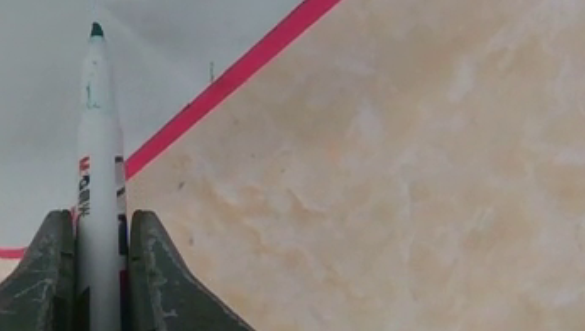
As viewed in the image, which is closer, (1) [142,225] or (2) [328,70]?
(1) [142,225]

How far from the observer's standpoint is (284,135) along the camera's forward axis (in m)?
0.371

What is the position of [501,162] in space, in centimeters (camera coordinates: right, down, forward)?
(10.9, -0.2, 43.0)

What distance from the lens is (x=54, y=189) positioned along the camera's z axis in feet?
0.838

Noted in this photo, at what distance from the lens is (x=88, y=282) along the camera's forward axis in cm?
9.7

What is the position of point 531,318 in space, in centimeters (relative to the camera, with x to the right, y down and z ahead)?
(13.3, 8.7, 46.5)

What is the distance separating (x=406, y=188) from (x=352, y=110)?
0.055 m

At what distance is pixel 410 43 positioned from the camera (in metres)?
0.388

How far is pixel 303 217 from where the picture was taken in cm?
38.7

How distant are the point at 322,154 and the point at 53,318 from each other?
30.2cm

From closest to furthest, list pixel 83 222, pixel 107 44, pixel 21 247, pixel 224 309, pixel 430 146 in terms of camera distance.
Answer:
1. pixel 224 309
2. pixel 83 222
3. pixel 107 44
4. pixel 21 247
5. pixel 430 146

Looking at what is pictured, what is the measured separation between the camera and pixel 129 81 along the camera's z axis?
20.2 centimetres

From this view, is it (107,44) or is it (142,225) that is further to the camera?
(107,44)

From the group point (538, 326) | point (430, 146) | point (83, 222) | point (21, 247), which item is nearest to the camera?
point (83, 222)

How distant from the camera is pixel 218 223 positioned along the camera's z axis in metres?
0.367

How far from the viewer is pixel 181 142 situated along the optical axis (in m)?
0.349

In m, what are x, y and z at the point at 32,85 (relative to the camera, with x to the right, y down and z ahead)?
(-0.077, -0.024, 0.207)

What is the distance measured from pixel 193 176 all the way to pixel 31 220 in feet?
0.322

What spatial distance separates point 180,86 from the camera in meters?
0.202

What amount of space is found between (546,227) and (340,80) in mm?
159

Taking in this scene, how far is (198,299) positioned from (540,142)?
372 millimetres

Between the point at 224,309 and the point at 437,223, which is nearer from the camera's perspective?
the point at 224,309

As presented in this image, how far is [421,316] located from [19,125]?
0.909 ft
